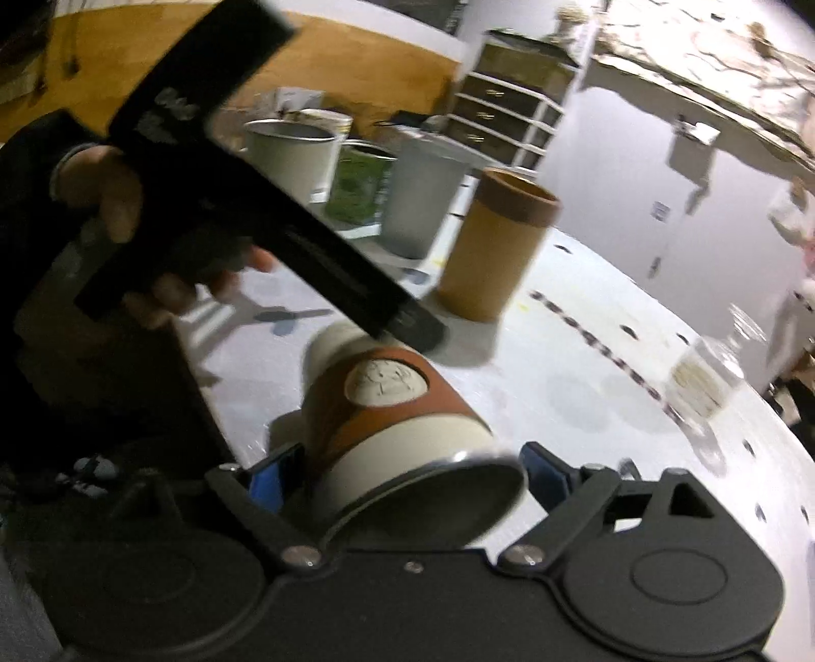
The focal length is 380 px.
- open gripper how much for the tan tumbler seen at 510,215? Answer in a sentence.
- I'd say 6.4 cm.
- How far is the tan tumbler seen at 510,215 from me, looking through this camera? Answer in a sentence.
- That's 26.9 cm.
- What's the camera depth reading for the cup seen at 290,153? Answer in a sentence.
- The camera is 26.4 cm from the cup seen at 290,153.
